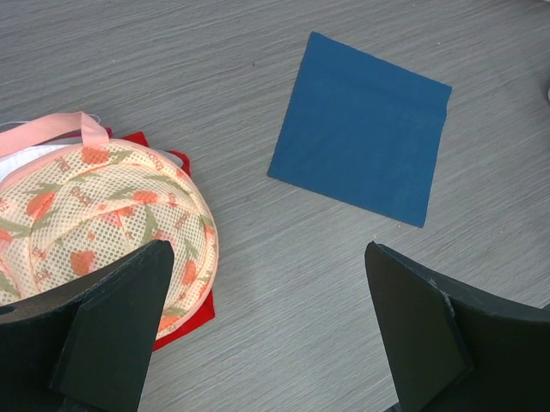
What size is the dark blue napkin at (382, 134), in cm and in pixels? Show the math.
Actual size ≈ 19.9 cm
Opposite edges: (289, 104), (437, 153)
Apparent size = √((437 - 289)² + (153 - 104)²) = 156 px
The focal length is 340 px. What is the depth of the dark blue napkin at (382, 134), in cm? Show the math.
Distance = focal length · actual size / apparent size = 340 · 19.9 / 156 = 43.4 cm
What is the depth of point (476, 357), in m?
0.070
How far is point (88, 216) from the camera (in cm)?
26.0
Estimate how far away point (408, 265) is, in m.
0.110
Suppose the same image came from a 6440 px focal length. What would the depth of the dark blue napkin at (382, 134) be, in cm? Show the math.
Distance = focal length · actual size / apparent size = 6440 · 19.9 / 156 = 821.5 cm
